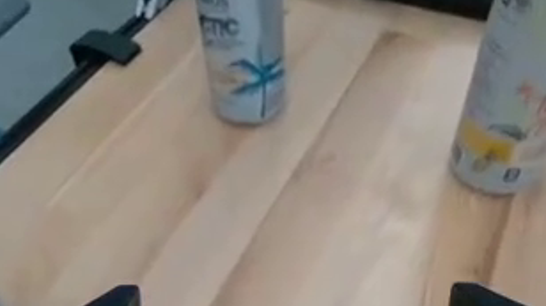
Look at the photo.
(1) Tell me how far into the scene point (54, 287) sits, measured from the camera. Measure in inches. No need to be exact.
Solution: Roughly 13 inches.
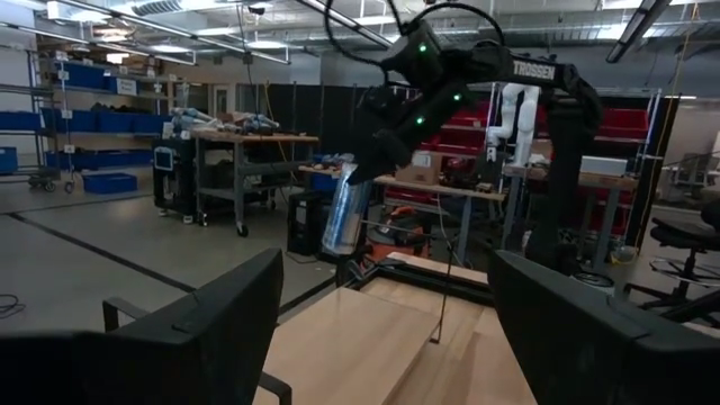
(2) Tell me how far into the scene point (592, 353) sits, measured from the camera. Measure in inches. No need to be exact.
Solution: Roughly 3 inches.
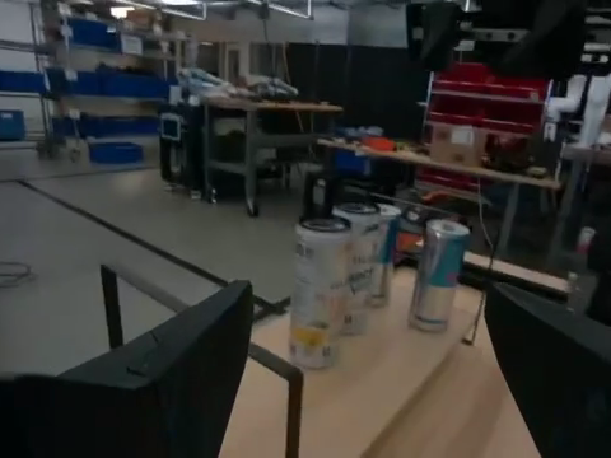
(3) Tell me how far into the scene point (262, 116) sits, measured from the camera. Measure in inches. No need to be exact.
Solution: Roughly 150 inches.
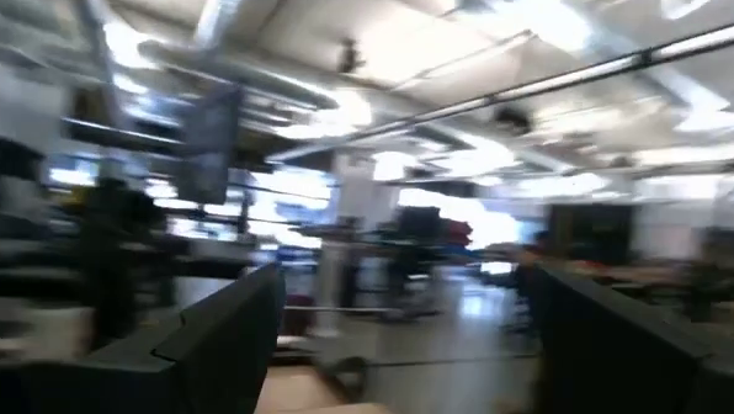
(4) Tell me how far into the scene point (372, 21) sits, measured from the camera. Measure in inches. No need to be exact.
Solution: Roughly 135 inches.
